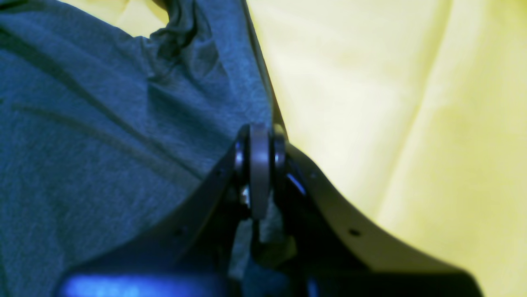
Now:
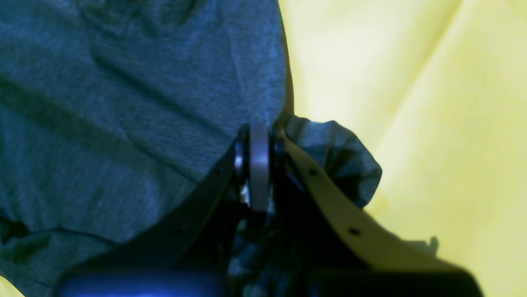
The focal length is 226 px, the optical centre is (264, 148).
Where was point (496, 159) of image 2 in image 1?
[480, 254]
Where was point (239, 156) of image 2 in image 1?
on the gripper
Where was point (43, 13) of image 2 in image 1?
[48, 159]
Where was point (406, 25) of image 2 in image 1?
[364, 139]
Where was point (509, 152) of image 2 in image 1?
[491, 246]
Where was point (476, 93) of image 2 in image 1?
[441, 191]
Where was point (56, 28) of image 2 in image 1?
[57, 171]
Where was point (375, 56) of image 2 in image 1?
[342, 168]
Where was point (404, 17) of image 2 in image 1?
[361, 133]
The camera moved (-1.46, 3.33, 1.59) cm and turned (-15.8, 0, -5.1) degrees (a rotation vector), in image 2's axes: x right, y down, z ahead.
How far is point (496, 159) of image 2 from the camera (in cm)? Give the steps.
Match in image 1: (480, 254)
Lens distortion: small
Corrected for the turn = (480, 254) rotated by (15.8, 0, 5.1) degrees = (453, 202)
Parallax in x = 453 − 496 = -43 px
Pixels from centre = 453 − 264 = 189 px
Depth = (focal length × move right − pixels from centre × move ahead) / parallax = (226 × (-1.46) − 189 × 1.59) / (-43) = (-329.96 − 300.51) / (-43) = -630.47 / (-43) = 14.7 cm
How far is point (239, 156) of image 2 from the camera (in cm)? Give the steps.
Match in image 1: it moves with the camera, so can't triangulate
Depth ≈ 9.2 cm
